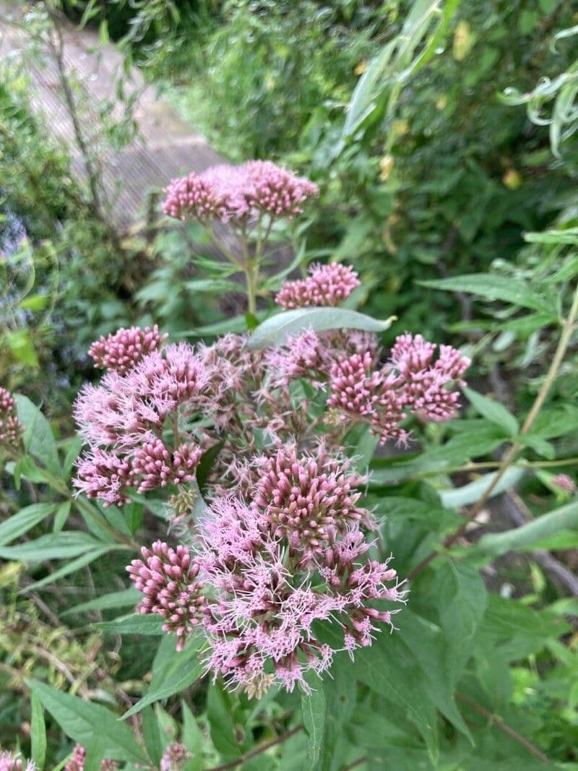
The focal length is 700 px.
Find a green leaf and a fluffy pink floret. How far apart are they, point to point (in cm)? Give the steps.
Green leaf: at (311, 321), depth ≈ 22.8 cm
Fluffy pink floret: at (283, 599), depth ≈ 18.6 cm
Gap in the image plane ≈ 7.8 cm
Depth gap = 22.8 - 18.6 = 4.2 cm
Straight-line distance = √(gap in the image plane² + depth gap²) = √(7.8² + 4.2²) = 8.9 cm
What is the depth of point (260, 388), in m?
0.236
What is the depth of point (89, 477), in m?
0.210
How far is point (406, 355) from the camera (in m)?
0.238
